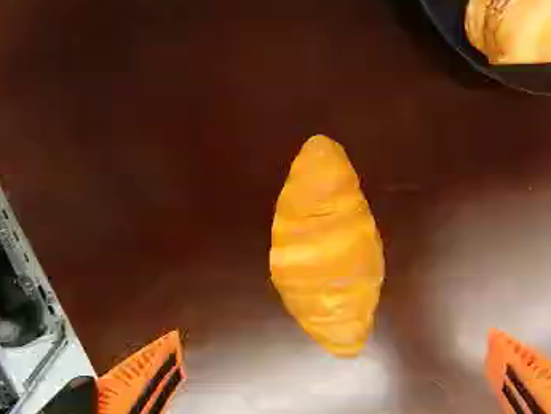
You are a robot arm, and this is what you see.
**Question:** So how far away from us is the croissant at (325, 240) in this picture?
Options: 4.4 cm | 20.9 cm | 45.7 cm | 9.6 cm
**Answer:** 20.9 cm

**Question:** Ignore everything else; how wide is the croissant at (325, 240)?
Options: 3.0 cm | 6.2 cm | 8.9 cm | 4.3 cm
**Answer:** 6.2 cm

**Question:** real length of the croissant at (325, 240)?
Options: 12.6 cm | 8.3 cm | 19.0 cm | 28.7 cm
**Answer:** 12.6 cm

